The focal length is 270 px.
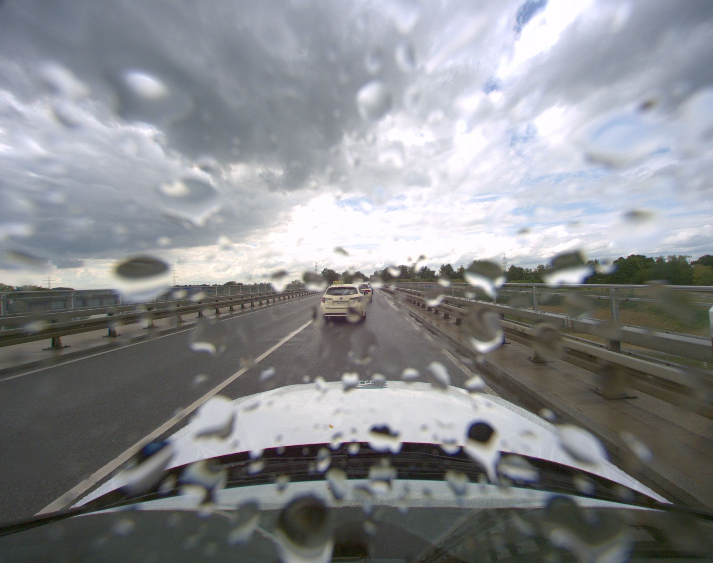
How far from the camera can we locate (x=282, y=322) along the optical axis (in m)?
10.5

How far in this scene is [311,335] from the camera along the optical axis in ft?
25.1

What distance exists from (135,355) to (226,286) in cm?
1528

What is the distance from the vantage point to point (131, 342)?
7.12 metres

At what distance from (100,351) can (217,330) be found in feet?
9.02

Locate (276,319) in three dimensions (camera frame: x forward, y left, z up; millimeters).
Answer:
(10987, 3504, -1608)

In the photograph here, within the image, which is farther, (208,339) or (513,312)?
(208,339)

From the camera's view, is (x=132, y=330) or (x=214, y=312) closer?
(x=132, y=330)

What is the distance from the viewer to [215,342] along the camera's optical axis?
6.94m

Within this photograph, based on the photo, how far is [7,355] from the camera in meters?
5.52

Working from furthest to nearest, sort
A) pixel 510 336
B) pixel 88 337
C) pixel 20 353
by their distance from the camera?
1. pixel 88 337
2. pixel 20 353
3. pixel 510 336

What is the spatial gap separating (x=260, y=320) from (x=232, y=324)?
1.10m

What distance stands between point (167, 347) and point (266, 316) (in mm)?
5786

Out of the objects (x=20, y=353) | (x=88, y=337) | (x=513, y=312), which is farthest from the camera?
(x=88, y=337)

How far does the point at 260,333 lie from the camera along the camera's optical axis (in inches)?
321

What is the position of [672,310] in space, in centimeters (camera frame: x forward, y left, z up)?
(7658, -8941, -863)

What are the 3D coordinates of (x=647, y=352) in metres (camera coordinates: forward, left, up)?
(28.42, -30.43, -7.58)

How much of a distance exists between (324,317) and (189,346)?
15.1 ft

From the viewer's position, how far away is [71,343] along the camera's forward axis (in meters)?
6.55

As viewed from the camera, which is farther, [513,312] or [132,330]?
[132,330]

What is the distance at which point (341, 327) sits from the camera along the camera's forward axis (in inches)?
373

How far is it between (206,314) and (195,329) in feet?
14.6

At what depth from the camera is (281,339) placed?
23.4 feet
